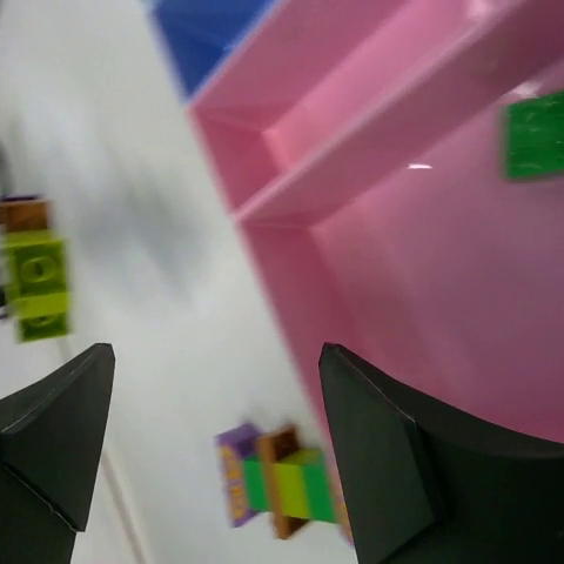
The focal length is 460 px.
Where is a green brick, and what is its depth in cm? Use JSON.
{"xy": [549, 141], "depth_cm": 18.8}
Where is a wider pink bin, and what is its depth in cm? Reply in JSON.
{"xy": [350, 122], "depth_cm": 19.4}
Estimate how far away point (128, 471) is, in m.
0.457
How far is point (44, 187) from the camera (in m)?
0.554
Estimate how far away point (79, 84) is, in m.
0.485
